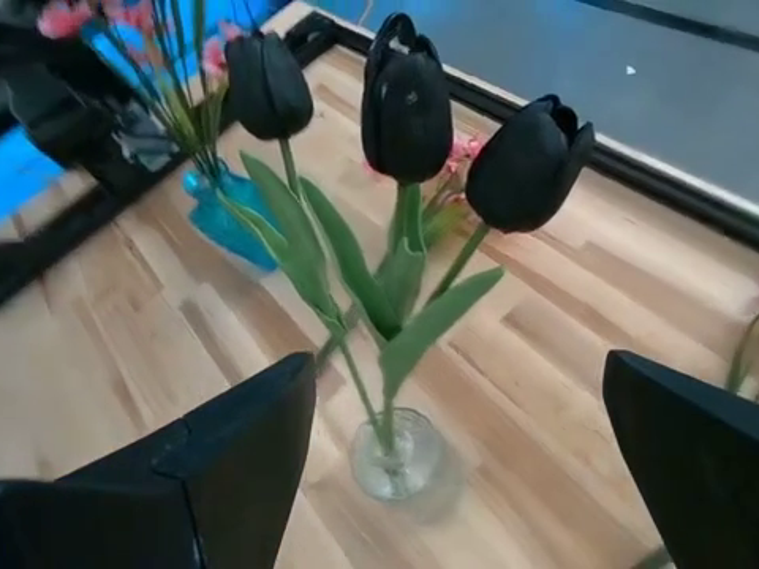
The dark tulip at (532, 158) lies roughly 8.0 cm from the fingertips.
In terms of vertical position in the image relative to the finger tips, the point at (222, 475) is further down.
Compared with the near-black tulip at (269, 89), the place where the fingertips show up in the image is lower.
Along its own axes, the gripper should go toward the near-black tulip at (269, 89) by 7.4 cm to the left and 5.7 cm up.
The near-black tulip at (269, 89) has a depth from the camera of 21.7 cm.
